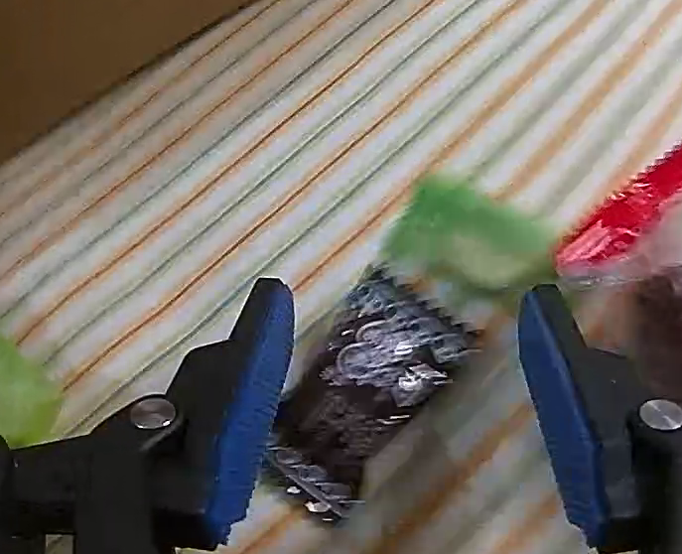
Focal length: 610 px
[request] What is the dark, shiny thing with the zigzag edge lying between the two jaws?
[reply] A dark foil packet.
[request] Pixel [499, 25] vs pixel [584, 248], which is nearer the lens?
[reply] pixel [584, 248]
[request] depth from camera for the dark foil snack packet at [368, 387]
Use metres.
[reply] roughly 0.128 m
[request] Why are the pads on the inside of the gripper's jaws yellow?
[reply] They're blue, not yellow.
[request] Who's farther from the camera here, pixel [496, 65] or pixel [549, 358]?
[reply] pixel [496, 65]
[request] Determine the distance from the green wrapper at [468, 242] to pixel [94, 498]. Use metres.
[reply] roughly 0.098 m
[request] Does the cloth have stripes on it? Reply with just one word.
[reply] Yes
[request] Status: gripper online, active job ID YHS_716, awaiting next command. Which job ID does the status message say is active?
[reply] The active job ID is YHS_716.
